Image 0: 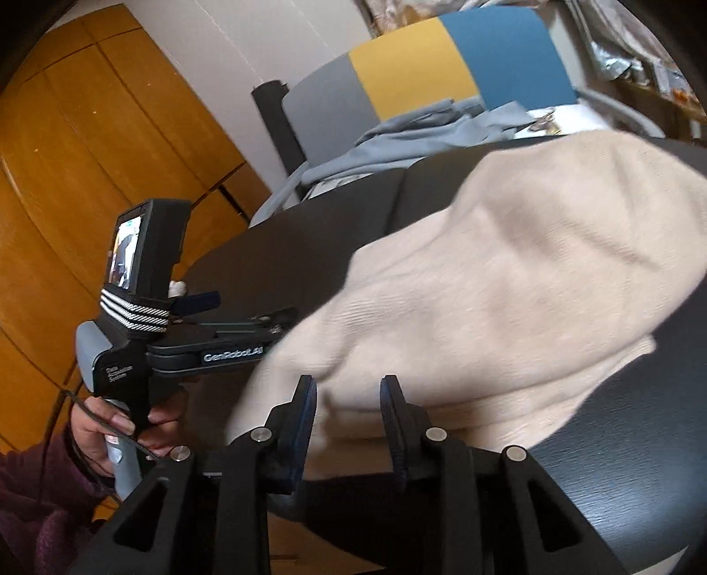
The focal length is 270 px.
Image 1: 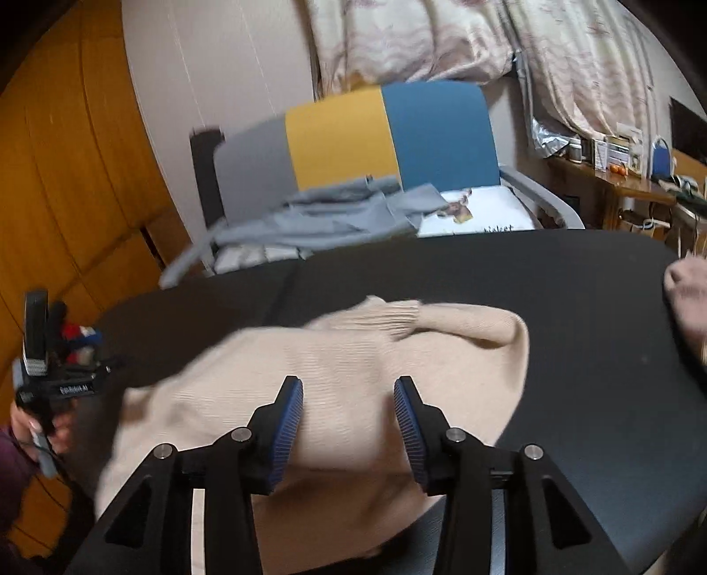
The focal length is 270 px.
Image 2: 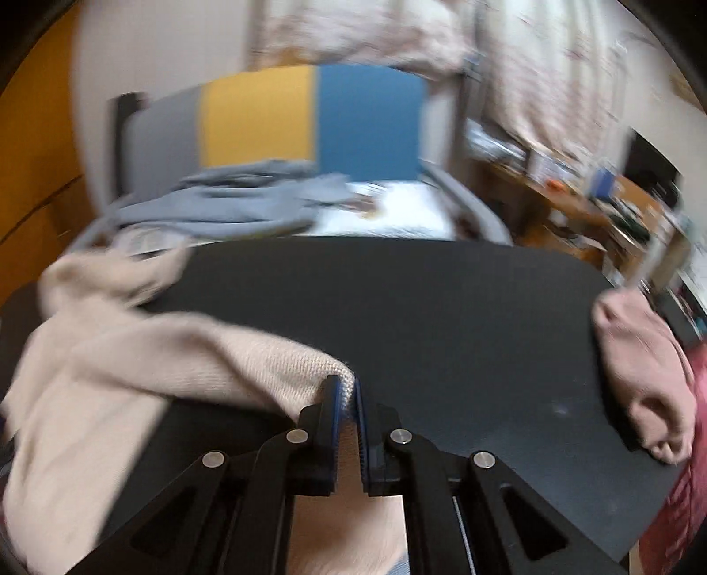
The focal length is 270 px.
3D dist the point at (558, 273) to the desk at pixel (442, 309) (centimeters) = 28
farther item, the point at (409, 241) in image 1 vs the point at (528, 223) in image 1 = point at (528, 223) in image 1
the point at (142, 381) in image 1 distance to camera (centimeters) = 37
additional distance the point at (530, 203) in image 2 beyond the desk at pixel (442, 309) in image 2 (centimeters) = 60
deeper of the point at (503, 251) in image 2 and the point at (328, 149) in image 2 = point at (328, 149) in image 2
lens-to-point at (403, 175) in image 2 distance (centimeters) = 84
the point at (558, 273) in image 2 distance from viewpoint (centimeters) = 37
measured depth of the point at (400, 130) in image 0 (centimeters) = 74
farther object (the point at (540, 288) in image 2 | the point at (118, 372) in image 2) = point at (540, 288) in image 2
